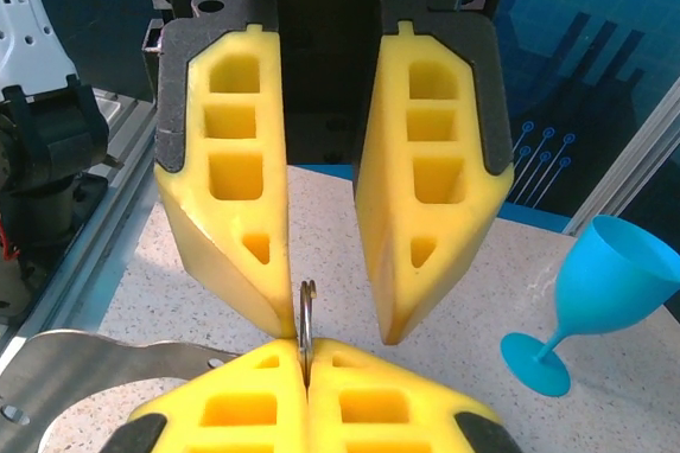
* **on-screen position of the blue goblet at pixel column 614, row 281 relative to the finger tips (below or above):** Above
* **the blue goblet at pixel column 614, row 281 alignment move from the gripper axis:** Right: 25.0 centimetres, then down: 15.9 centimetres
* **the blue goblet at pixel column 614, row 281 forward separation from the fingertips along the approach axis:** 23.5 centimetres
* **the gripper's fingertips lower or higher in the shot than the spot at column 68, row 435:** Higher
